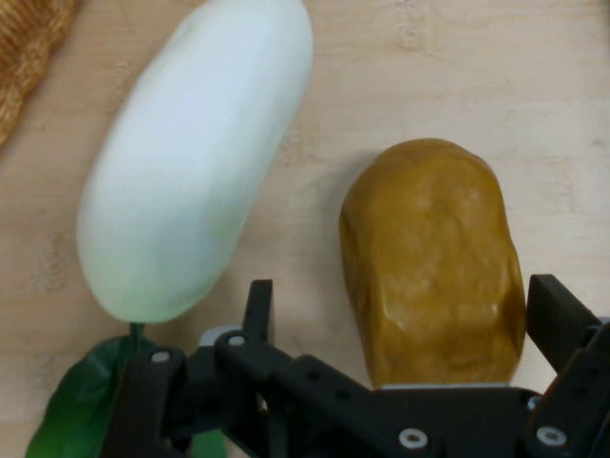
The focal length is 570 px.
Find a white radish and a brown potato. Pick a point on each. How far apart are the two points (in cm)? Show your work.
White radish: at (195, 157), depth ≈ 18.6 cm
Brown potato: at (434, 263), depth ≈ 17.4 cm
Difference across the image ≈ 8.1 cm
Depth difference = 18.6 - 17.4 = 1.2 cm
Distance = √(difference across the image² + depth difference²) = √(8.1² + 1.2²) = 8.2 cm
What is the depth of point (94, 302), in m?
0.221
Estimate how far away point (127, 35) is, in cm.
24.5
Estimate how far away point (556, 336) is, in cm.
16.2
